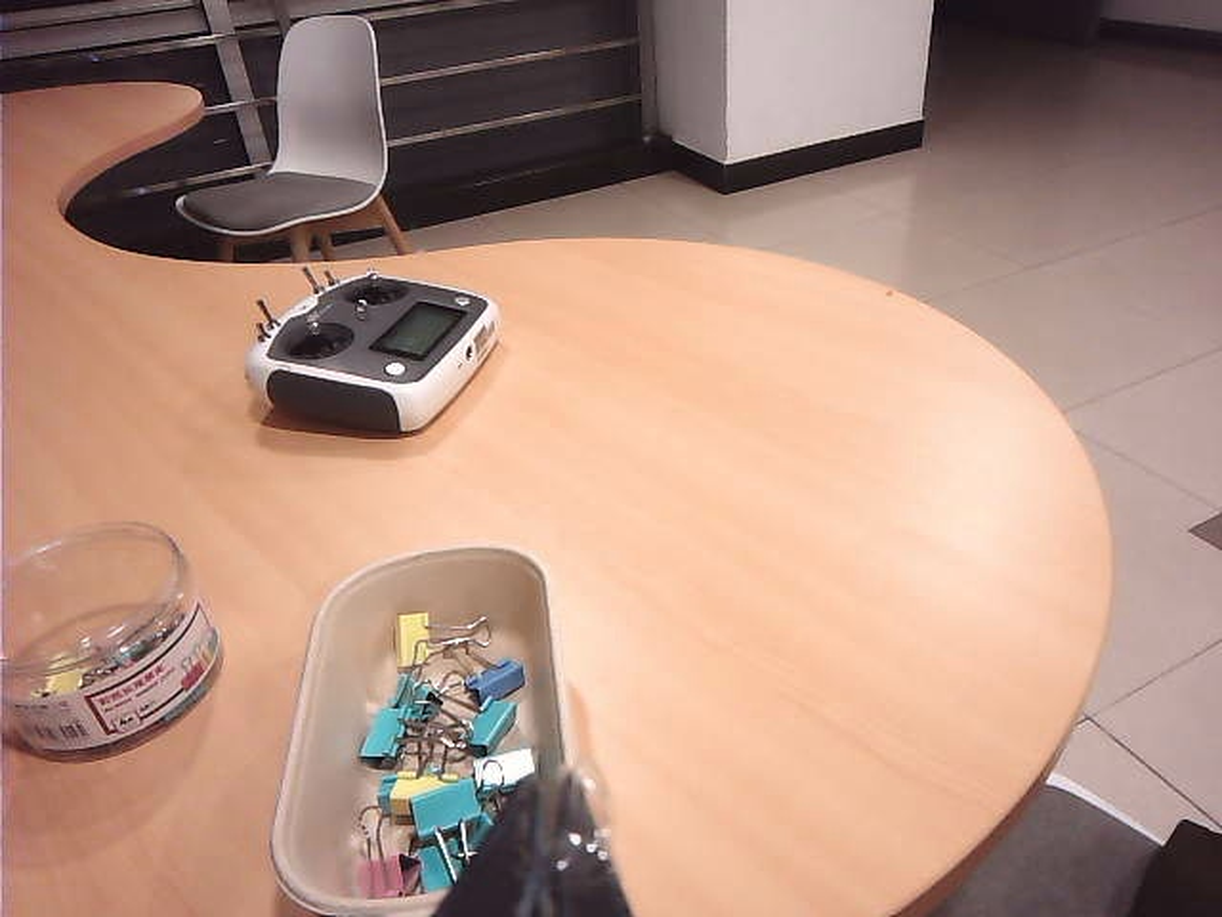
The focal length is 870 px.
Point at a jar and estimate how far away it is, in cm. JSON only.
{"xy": [105, 640], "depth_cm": 40.8}
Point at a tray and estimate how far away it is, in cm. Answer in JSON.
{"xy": [335, 661], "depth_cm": 40.6}
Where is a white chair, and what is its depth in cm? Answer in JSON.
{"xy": [314, 117], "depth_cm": 220.8}
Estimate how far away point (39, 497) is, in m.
0.60
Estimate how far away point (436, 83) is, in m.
3.17
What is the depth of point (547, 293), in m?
0.83
